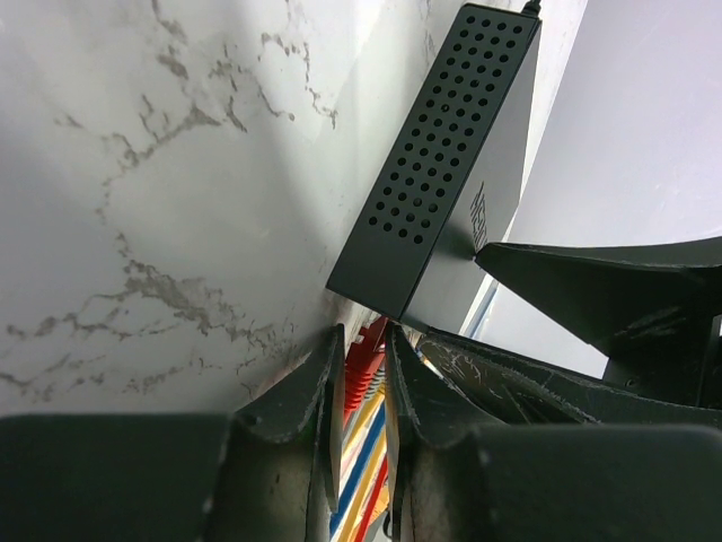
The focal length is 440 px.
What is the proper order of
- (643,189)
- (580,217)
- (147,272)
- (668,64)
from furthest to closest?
(580,217) > (643,189) > (668,64) > (147,272)

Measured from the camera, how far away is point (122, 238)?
0.06 m

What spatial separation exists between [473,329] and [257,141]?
600mm

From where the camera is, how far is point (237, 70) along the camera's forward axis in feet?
0.23

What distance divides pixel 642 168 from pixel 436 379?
0.54 metres

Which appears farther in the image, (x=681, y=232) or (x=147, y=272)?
(x=681, y=232)

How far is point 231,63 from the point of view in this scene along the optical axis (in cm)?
6.8

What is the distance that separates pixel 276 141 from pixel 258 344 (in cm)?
5.1

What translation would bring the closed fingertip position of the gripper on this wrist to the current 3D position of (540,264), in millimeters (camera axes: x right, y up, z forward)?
(75, 22, 36)

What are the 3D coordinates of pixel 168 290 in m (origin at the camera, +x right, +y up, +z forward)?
(-0.034, -0.003, 0.076)

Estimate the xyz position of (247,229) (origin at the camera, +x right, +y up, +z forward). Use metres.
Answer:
(-0.024, 0.009, 0.088)

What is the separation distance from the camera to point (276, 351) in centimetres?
12.1

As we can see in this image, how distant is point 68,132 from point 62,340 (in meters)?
0.03

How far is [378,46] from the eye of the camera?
104 mm

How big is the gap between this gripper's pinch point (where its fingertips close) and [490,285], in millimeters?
537

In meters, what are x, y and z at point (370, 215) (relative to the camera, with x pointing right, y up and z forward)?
(0.001, 0.017, 0.132)

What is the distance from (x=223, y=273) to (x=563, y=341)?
2.635ft

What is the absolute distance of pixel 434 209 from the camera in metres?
0.13

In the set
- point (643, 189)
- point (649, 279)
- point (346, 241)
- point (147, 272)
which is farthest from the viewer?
point (643, 189)

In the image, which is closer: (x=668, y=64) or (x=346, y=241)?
(x=346, y=241)

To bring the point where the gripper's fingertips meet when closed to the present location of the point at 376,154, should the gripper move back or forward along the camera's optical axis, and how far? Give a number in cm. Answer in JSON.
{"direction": "back", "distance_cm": 2.3}

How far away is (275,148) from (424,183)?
56 millimetres

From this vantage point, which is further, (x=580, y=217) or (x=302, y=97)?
(x=580, y=217)

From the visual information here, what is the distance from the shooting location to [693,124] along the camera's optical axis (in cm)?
45.6

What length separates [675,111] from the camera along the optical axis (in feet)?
1.50

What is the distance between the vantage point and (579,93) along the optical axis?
1.608 ft

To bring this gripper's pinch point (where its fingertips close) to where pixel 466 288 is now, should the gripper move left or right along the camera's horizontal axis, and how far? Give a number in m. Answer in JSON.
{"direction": "right", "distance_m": 0.048}
